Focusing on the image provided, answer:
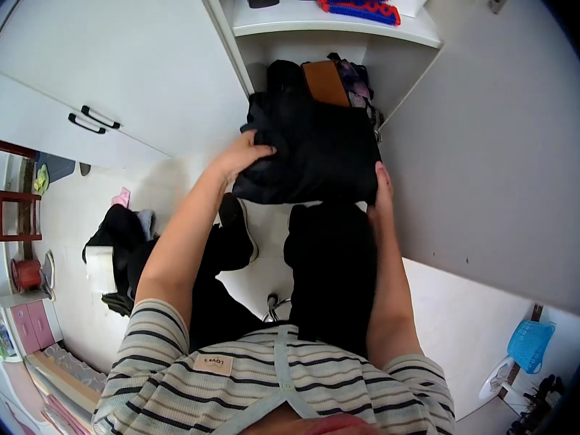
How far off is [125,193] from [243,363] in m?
0.92

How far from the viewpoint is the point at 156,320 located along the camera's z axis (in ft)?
0.68

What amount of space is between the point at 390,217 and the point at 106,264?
2.086 ft

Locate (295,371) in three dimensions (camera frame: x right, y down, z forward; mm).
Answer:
(9, 174, 207)

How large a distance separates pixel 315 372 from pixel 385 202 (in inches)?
12.93

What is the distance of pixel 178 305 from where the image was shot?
0.876 feet

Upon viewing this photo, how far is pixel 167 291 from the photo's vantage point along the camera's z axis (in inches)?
10.23

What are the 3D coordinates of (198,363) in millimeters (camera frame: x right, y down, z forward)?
(-96, 162, 190)

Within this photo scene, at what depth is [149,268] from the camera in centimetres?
26.7

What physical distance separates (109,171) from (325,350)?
110.6 centimetres

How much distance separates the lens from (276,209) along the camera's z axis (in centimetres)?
116.5

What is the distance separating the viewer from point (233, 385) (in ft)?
0.58

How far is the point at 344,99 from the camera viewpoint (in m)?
0.58

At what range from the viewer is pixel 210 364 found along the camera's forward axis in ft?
0.63

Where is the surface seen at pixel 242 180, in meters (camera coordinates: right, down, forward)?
(-0.082, -0.064, 0.375)

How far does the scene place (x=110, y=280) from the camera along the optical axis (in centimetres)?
38.3
